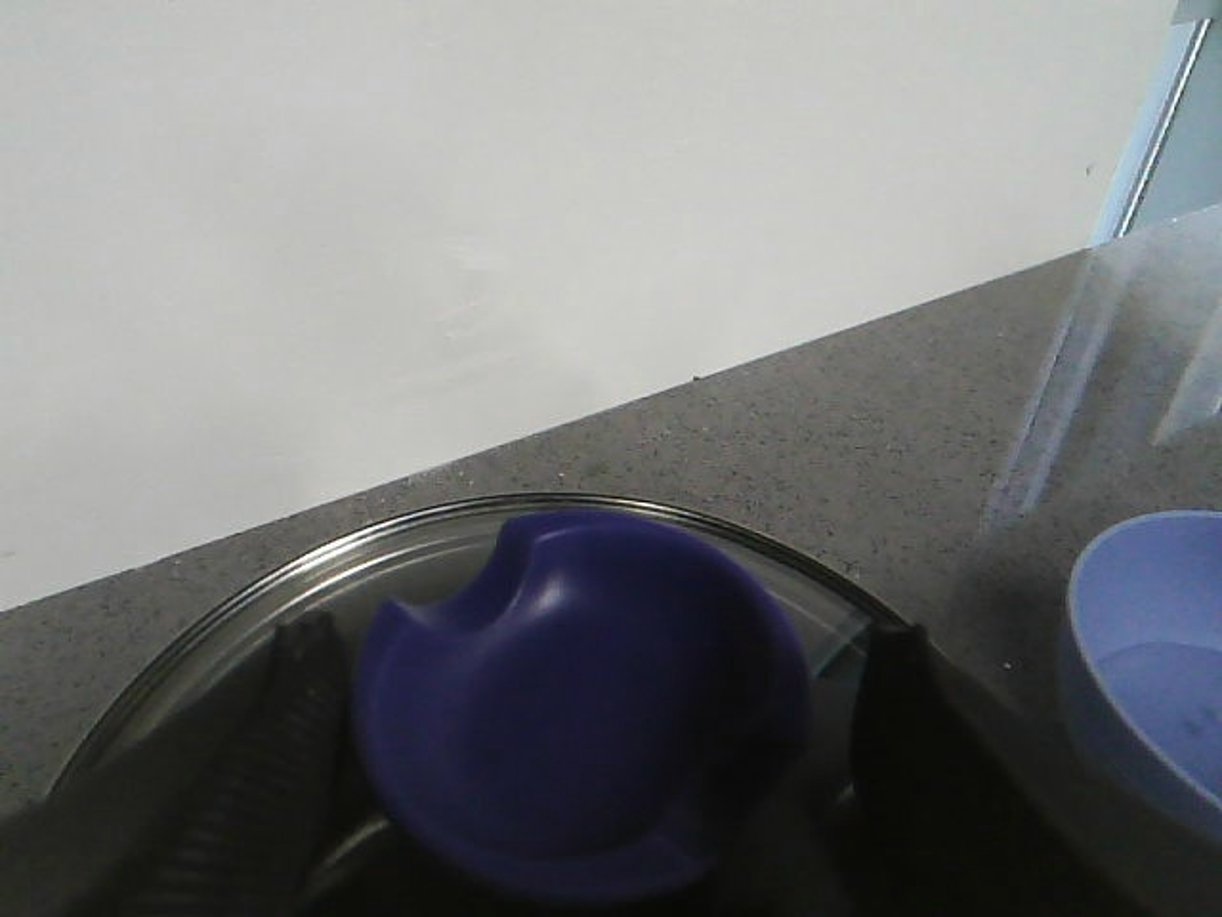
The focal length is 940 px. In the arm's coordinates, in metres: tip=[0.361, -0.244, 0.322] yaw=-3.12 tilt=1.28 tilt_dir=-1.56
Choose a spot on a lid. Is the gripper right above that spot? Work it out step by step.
Lid: at (419, 547)
Going straight down, the gripper lands at: (603, 736)
Gap right in the picture ~ -0.038 m
Gap up in the picture ~ 0.074 m
Picture right, in the arm's axes = (cos(yaw), sin(yaw)) = (cos(-3.12), sin(-3.12)) = (-1.000, -0.022)
Picture up, in the arm's axes = (-sin(yaw), cos(yaw)) = (0.022, -1.000)
Move = gap right * picture right + gap up * picture up = -0.038 * (-1.000, -0.022) + 0.074 * (0.022, -1.000) = (0.040, -0.073) m
New position = tip + move = (0.361, -0.244) + (0.040, -0.073) = (0.401, -0.317) m
Length of the move = sqrt(0.040**2 + (-0.073)**2) = 0.083 m
Lined up (within 0.02 m)? 0.083 >= 0.02, so no
